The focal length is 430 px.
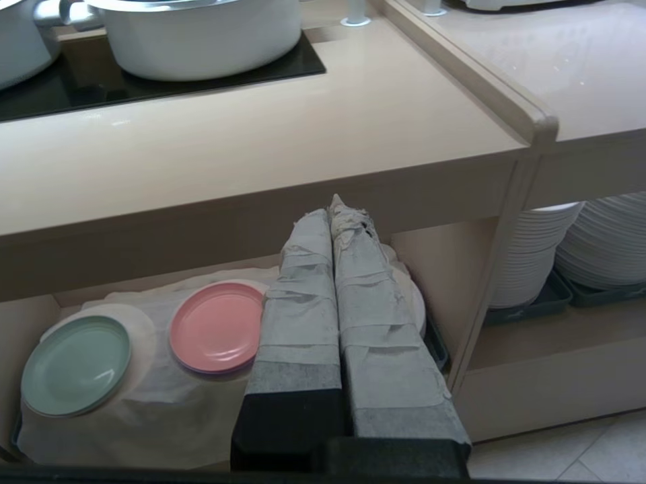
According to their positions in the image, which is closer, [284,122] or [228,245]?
[228,245]

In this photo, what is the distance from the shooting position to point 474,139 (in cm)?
48.7

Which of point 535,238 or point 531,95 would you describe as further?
point 535,238

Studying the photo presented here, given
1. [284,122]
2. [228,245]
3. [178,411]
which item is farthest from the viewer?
[178,411]

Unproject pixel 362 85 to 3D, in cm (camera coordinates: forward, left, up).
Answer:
(60.6, -5.3, 21.8)

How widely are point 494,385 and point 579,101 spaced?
582mm

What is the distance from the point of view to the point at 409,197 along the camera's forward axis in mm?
486

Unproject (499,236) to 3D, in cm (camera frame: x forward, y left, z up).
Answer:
(58.8, -23.3, 0.6)

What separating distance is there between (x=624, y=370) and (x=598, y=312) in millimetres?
174

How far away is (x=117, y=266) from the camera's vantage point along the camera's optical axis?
0.455 metres

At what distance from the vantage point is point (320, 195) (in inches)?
17.75

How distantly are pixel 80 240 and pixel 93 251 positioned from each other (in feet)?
0.060

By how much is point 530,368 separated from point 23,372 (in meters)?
0.955

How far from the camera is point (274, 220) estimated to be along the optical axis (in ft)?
1.512

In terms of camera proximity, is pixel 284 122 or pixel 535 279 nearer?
pixel 284 122

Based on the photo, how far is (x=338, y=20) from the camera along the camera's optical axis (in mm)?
823

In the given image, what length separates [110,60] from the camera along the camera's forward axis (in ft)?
2.356

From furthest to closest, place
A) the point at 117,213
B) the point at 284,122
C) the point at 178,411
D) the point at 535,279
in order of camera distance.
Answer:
the point at 535,279
the point at 178,411
the point at 284,122
the point at 117,213

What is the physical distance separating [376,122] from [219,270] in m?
0.523

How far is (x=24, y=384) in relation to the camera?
70.9 cm

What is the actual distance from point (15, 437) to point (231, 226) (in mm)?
617

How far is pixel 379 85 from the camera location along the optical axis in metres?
0.603

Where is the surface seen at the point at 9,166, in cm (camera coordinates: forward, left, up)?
(49.2, 37.9, 9.1)
